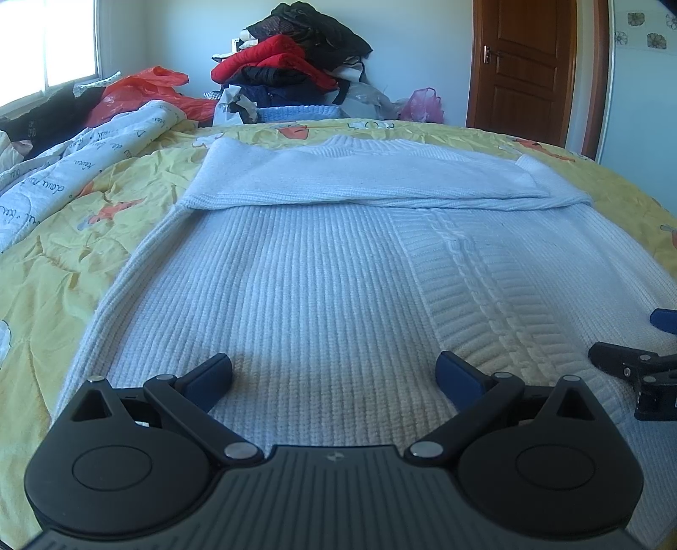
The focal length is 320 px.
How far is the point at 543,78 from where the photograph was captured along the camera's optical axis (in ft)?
5.385

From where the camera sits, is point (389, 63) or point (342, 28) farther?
point (389, 63)

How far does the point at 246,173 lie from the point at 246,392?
0.238 m

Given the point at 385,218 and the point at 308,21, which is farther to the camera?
the point at 308,21

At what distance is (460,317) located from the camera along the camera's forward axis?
166 mm

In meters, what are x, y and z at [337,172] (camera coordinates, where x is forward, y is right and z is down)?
(0.299, 0.004, -0.107)

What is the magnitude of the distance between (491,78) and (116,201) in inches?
96.66

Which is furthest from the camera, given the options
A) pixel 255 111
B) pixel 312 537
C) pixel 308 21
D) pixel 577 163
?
pixel 308 21

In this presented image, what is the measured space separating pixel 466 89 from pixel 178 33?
2354 mm

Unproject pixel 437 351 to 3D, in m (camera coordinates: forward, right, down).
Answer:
(0.149, 0.052, 0.035)

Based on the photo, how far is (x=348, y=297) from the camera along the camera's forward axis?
0.181 metres

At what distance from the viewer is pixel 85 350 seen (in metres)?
0.125

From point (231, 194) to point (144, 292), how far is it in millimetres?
119

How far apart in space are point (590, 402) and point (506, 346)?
0.279 ft

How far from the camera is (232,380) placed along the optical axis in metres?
0.137

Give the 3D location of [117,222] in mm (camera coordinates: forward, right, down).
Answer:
(278, -232, -63)

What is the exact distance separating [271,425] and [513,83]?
2622 millimetres

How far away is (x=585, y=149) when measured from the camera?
40.71 inches

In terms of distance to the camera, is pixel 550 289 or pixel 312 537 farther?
pixel 550 289

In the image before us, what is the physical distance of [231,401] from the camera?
0.419 feet

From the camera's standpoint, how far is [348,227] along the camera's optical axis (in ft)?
0.799

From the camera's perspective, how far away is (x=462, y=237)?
0.230 meters

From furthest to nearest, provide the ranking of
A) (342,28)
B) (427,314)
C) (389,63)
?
1. (389,63)
2. (342,28)
3. (427,314)
